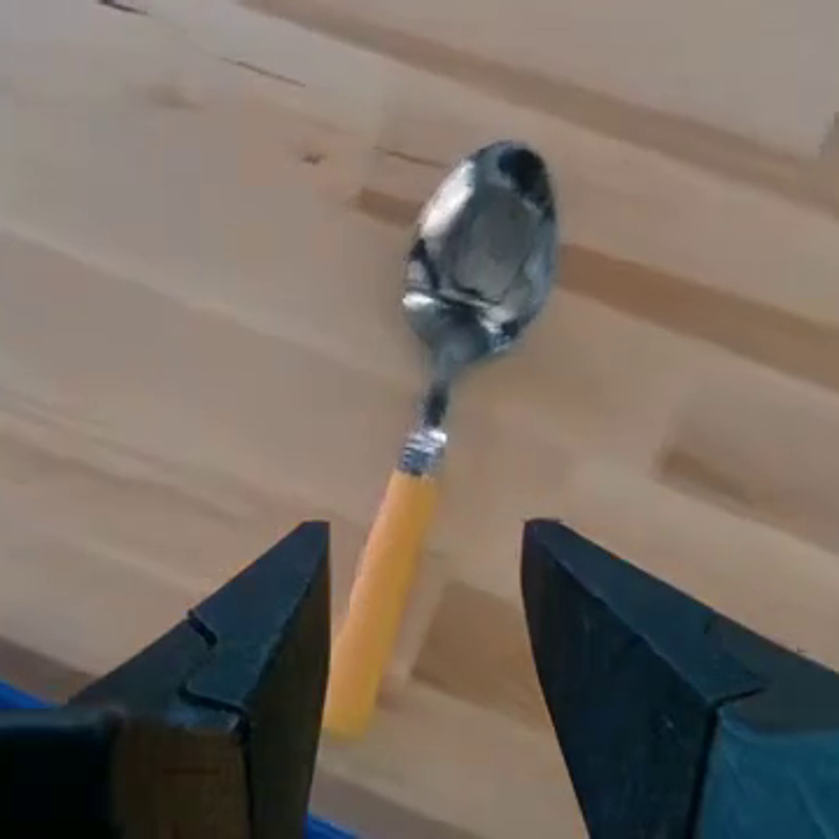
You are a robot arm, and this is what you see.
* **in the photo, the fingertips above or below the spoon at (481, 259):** below
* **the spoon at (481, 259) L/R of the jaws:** right
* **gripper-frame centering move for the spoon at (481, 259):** 21 millimeters to the right / 25 millimeters up
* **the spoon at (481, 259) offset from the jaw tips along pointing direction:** 110 millimeters
